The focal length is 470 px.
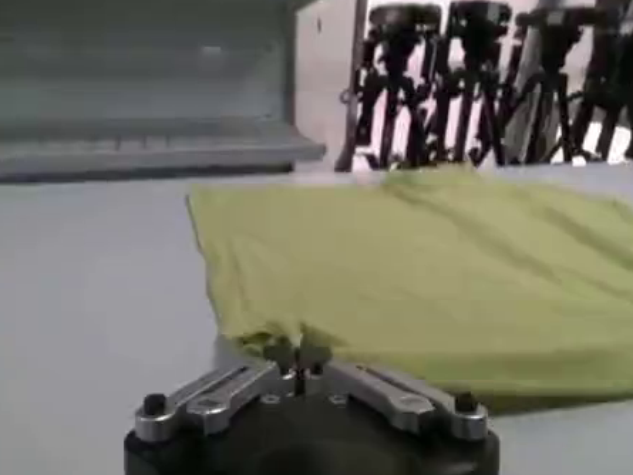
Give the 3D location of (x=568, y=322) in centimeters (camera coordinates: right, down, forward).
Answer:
(17.6, 6.0, 35.0)

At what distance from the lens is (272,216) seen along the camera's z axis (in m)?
0.50

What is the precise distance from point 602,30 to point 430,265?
1266 mm

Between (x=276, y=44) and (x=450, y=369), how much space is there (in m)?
1.26

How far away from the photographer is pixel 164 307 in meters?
0.32

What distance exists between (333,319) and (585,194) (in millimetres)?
481

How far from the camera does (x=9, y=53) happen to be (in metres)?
1.13

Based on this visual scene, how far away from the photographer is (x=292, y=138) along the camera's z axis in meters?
1.19

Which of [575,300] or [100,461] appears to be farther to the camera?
[575,300]

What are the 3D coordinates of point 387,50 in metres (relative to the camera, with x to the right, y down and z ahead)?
(0.184, -0.497, 1.272)

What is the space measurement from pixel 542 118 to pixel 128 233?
4.651 ft

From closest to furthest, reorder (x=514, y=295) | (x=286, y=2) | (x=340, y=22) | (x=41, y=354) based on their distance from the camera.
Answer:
(x=41, y=354)
(x=514, y=295)
(x=286, y=2)
(x=340, y=22)

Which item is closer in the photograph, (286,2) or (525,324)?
(525,324)

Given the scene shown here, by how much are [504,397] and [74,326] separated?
26.2 centimetres

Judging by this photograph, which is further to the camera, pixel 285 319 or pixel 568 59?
pixel 568 59

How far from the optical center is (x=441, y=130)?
1.38 m

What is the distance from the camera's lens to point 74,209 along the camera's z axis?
19.18 inches

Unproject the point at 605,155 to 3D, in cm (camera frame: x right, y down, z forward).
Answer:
(92.5, -26.5, 161.5)

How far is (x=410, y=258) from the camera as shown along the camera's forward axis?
1.414 ft

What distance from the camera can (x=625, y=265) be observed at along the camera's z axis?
45.3 cm

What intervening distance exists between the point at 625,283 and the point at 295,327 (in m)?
0.29

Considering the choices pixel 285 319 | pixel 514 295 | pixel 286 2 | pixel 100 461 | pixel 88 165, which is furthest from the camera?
pixel 286 2

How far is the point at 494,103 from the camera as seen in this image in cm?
147.8
